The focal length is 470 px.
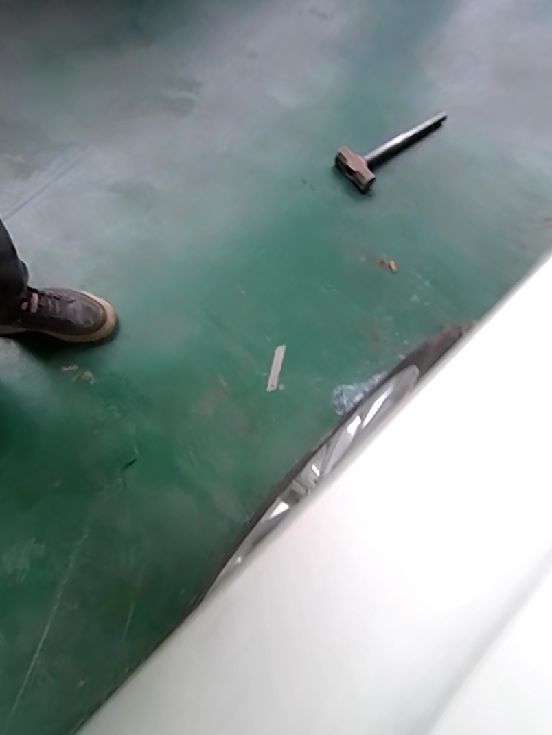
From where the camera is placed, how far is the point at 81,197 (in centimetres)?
105.4

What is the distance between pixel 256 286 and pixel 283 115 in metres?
0.461

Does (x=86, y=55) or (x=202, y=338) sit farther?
(x=86, y=55)

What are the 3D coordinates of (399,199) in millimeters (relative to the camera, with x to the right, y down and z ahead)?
(299, -410, 1134)

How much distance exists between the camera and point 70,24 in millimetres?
1226

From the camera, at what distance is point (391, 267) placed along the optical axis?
1.087 meters

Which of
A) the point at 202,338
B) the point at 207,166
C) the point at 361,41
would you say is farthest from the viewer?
the point at 361,41

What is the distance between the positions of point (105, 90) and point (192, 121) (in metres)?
0.234

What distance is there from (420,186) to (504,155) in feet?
0.888

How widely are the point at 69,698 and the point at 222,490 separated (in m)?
0.422

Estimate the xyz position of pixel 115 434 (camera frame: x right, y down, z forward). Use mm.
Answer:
(-319, 133, 925)

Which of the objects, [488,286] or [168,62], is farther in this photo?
[168,62]

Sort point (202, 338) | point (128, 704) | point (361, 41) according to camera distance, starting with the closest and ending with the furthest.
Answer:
point (128, 704)
point (202, 338)
point (361, 41)

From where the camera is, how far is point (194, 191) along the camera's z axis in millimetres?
1089

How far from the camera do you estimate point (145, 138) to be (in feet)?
3.681

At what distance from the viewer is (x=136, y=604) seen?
2.761ft

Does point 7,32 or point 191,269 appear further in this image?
point 7,32

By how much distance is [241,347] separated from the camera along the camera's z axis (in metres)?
1.006

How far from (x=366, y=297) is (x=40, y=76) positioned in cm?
96.3

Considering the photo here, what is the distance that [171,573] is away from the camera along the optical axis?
2.801ft

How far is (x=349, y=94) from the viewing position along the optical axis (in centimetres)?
119.3

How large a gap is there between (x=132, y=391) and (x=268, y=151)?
656 mm

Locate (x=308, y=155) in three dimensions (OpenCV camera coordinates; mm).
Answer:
(79, -516, 1133)
